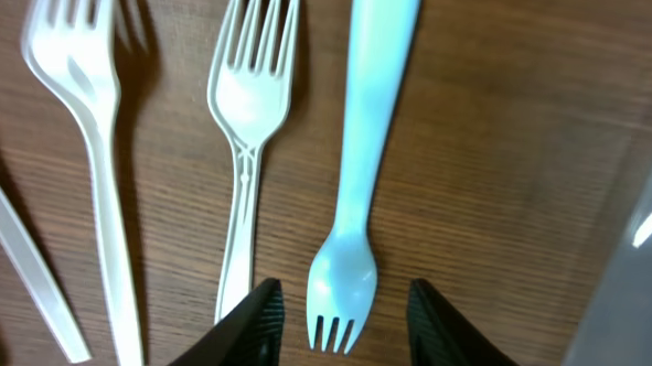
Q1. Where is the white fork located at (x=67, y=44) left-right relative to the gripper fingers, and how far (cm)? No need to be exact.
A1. 9 centimeters to the left

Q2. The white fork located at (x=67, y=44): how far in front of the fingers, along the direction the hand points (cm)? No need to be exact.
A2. 5 centimeters

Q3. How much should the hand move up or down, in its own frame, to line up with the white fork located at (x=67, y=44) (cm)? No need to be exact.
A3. 6 centimeters up

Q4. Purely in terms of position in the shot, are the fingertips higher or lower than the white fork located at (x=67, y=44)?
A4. lower

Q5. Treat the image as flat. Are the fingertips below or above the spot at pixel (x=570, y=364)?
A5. above

